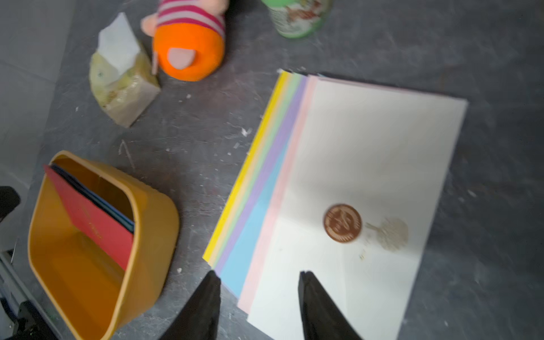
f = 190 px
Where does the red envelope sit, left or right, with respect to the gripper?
Left
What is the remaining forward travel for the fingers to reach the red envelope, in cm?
13.0 centimetres
